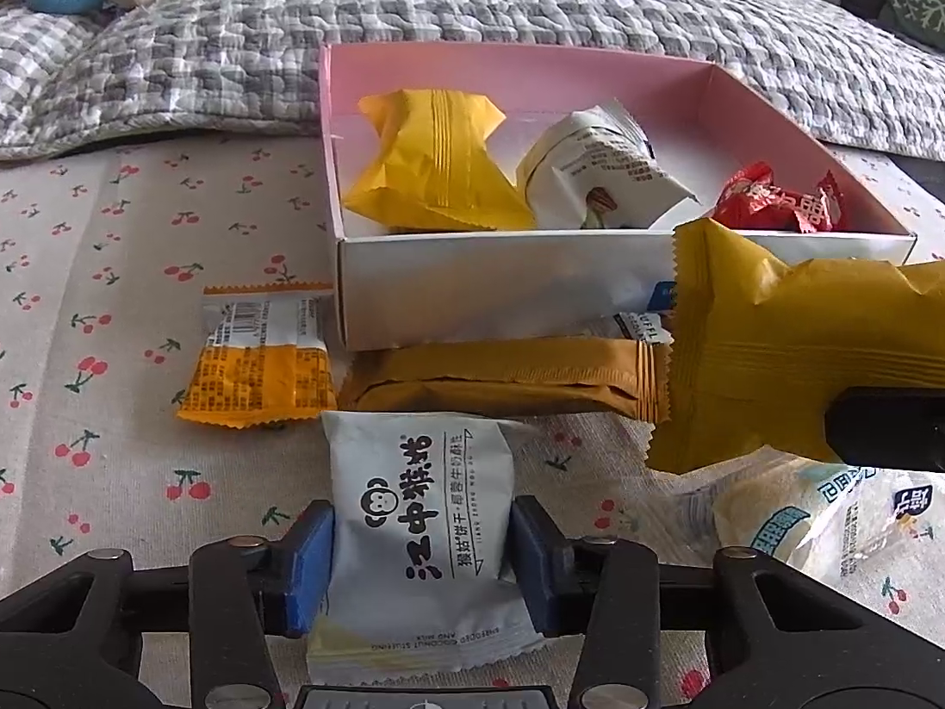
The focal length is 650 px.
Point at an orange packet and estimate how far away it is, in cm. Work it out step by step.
Pixel: (259, 375)
Edge pixels: (194, 369), (328, 352)
Size in the image = √((328 - 194)² + (369 - 352)²) = 135 px
True size ≈ 4.5 cm
Depth = focal length × true size / size in the image = 650 × 4.5 / 135 = 21.7 cm
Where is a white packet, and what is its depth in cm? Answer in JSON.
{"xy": [599, 177], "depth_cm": 22.6}
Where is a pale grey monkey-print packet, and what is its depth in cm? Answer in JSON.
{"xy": [419, 513], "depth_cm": 14.5}
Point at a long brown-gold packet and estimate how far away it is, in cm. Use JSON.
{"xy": [505, 379], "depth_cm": 19.4}
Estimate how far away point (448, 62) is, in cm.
33.7
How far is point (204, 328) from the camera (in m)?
0.233
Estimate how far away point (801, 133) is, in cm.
29.1
